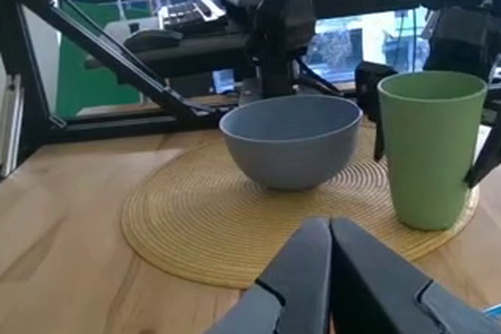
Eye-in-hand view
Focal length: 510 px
<question>State whether the green cup located at (435, 118) lies to the right or left of the grey-blue bowl located at (260, 126) as seen in the image.</question>
<answer>right</answer>
<question>So to get the grey-blue bowl located at (260, 126) to the green cup located at (435, 118), are we moving it closer to the camera or farther from the camera?</question>
<answer>closer</answer>
<question>At a 10 cm opening, is the green cup located at (435, 118) too wide for the gripper fingers?</question>
<answer>no</answer>
